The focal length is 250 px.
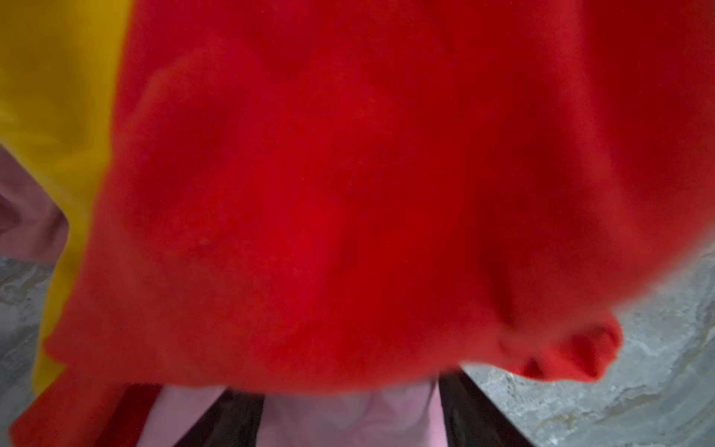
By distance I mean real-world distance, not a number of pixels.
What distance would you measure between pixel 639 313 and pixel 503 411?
0.127 m

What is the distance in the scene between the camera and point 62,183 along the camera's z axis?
0.288ft

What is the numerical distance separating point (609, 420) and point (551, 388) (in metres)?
0.045

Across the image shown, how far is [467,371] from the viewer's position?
0.156m

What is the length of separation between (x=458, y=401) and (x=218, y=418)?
0.225ft

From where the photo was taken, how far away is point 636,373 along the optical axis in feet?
0.566

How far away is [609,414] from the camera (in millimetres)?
165

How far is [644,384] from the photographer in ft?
0.565

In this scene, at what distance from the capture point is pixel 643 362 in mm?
175

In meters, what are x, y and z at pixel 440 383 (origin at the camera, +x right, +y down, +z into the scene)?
(0.032, 0.052, 0.091)

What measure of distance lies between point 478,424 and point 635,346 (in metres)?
0.203

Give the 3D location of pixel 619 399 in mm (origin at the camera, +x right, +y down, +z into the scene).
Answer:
(181, 107, 168)

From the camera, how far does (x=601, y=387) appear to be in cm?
16.7

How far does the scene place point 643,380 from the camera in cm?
17.2

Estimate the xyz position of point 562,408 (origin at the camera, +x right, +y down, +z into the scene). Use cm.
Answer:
(13.6, 10.8, 16.1)

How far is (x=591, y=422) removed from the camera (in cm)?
16.2
